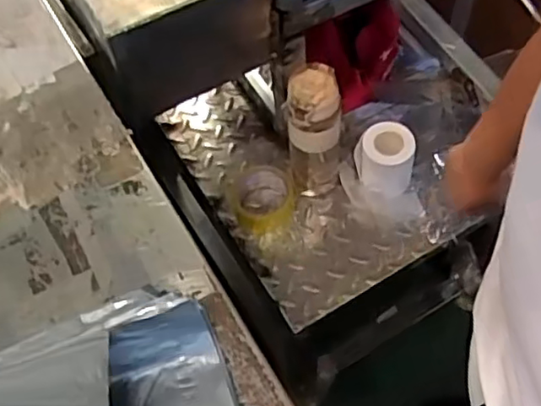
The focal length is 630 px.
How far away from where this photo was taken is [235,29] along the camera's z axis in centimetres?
77.5

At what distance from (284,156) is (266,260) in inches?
7.68

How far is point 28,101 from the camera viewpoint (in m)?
0.717

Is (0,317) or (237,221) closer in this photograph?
(0,317)

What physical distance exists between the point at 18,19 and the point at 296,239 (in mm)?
454

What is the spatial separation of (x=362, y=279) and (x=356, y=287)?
0.048 feet

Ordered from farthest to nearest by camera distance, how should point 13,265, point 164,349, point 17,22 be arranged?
point 17,22 → point 13,265 → point 164,349

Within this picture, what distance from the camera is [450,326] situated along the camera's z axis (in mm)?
1398

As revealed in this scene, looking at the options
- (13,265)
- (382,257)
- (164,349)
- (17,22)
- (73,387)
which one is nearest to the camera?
(73,387)

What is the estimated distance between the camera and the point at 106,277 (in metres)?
0.612

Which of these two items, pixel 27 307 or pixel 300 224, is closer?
pixel 27 307

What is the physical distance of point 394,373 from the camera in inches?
54.63

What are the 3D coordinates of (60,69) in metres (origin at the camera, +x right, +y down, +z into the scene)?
(-0.234, -0.149, 0.742)

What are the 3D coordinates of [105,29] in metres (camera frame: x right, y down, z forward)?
(-0.170, -0.179, 0.682)

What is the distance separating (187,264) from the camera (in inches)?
24.22

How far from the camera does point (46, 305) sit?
23.63 inches

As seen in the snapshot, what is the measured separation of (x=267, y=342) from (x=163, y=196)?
66.4 cm

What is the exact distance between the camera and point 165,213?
2.110ft

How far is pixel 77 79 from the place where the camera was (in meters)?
0.733

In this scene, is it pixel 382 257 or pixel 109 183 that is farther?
pixel 382 257

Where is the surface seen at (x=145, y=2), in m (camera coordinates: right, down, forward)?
(-0.133, -0.216, 0.705)

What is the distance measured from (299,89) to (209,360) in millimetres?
383

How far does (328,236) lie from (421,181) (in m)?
0.175
